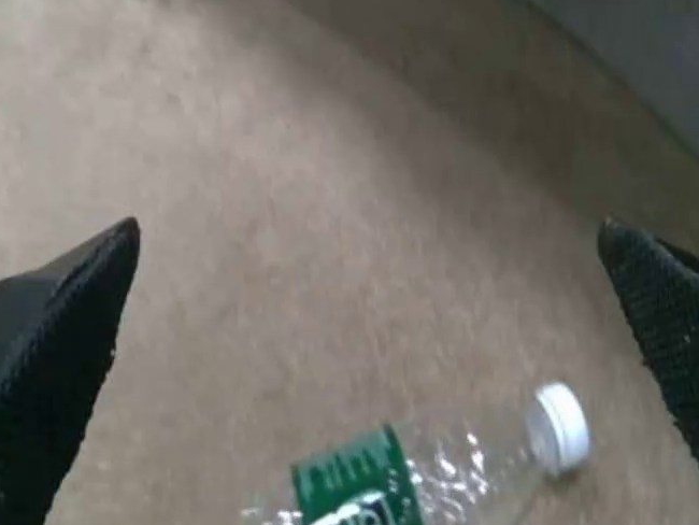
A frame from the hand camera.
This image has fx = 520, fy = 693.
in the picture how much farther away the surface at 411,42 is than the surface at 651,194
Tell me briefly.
9.7 centimeters.
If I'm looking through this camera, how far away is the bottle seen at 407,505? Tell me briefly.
That's 24.6 centimeters.
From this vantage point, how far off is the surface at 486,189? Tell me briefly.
About 38.5 centimeters from the camera.
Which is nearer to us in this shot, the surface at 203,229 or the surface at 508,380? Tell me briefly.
It's the surface at 508,380.
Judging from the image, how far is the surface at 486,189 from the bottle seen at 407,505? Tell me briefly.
About 19.9 centimeters, straight-line.
